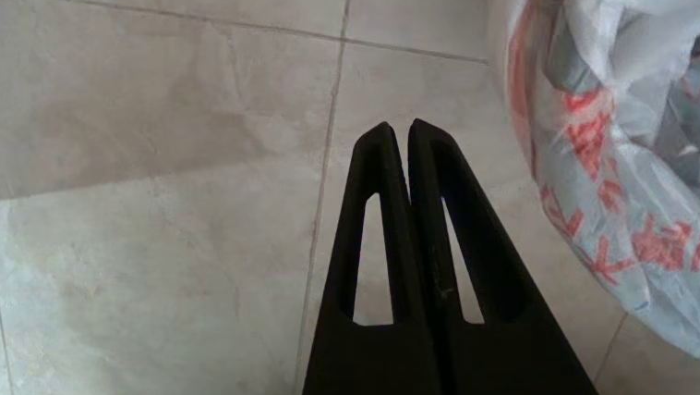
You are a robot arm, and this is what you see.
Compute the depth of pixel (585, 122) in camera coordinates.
Depth: 7.5 in.
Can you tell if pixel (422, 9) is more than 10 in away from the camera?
Yes
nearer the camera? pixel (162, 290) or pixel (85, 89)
Looks like pixel (85, 89).
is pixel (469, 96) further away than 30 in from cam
No
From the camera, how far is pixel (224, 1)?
17.9 in, roughly.
